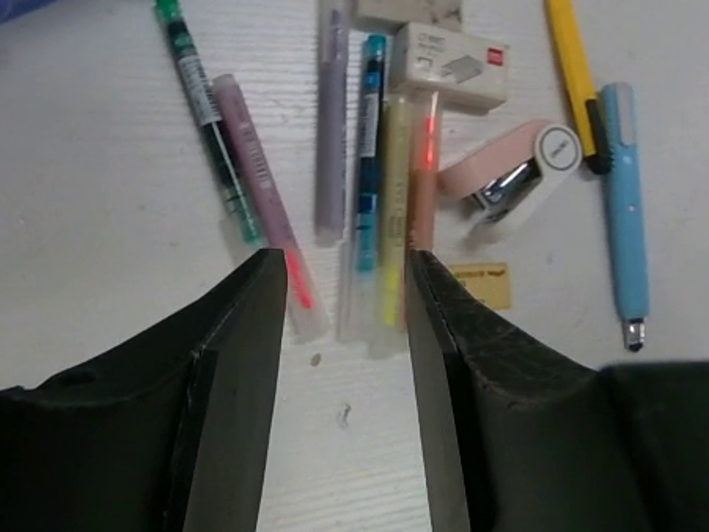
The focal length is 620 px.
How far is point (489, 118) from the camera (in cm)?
31.0
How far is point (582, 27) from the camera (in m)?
0.336
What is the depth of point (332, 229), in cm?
27.5
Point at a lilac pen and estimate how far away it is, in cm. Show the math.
Position in the image: (308, 315)
Edge pixels: (225, 76), (315, 338)
Size in pixels = √((315 - 225)² + (338 - 76)²) = 277 px
True size ≈ 11.9 cm
Distance = focal length × true size / size in pixels = 620 × 11.9 / 277 = 26.6 cm
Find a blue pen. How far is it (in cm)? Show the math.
Position in the image: (623, 186)
Edge pixels: (614, 83), (635, 352)
Size in pixels = √((635 - 614)² + (352 - 83)²) = 270 px
True size ≈ 14.1 cm
Distance = focal length × true size / size in pixels = 620 × 14.1 / 270 = 32.4 cm
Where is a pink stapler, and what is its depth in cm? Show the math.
Position in the image: (508, 177)
Edge pixels: (473, 203), (579, 142)
Size in pixels = √((579 - 473)² + (203 - 142)²) = 122 px
True size ≈ 6.0 cm
Distance = focal length × true size / size in pixels = 620 × 6.0 / 122 = 30.5 cm
